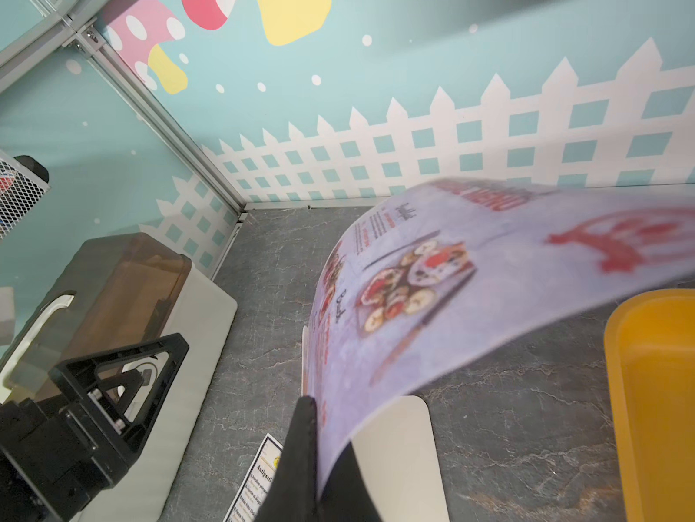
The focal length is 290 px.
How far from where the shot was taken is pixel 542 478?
28.8 centimetres

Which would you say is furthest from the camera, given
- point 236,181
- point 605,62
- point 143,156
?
point 236,181

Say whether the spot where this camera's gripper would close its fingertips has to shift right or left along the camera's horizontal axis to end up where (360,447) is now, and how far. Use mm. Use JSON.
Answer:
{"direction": "right", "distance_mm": 23}

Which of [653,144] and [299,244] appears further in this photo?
[299,244]

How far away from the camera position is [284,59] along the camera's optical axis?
1.304 feet

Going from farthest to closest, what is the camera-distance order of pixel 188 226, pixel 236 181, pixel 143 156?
pixel 236 181
pixel 188 226
pixel 143 156

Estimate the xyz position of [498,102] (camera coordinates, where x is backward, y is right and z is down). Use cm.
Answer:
(-37.9, 18.4, -18.3)

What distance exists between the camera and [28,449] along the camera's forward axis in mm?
133

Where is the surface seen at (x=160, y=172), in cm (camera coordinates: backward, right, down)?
(-55.9, -38.8, -17.1)

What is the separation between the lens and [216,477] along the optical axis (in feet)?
1.265

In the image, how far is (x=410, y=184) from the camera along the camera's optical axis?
52.5 centimetres

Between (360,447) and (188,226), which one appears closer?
(360,447)

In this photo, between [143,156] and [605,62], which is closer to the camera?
[605,62]

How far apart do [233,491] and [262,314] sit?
23.1 cm

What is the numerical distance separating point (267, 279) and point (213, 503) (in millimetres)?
312

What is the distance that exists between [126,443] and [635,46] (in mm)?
513

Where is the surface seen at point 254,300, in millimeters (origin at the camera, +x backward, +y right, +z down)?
(-522, -173, 67)

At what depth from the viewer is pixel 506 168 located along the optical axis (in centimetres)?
45.1

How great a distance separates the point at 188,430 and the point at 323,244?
34.5 cm

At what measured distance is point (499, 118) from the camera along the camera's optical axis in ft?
1.290

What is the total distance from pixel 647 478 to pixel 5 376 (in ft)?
2.128

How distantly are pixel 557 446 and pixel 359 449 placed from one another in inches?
7.48

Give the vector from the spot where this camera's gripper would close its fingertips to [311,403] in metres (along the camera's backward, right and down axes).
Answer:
(0.008, -0.001, -0.008)

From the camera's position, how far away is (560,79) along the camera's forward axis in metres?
0.343

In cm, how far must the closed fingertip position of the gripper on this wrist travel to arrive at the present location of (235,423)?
39.4

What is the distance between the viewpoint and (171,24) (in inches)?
15.42

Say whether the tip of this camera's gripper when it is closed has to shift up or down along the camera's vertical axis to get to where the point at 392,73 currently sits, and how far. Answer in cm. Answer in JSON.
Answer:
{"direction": "up", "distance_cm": 27.4}
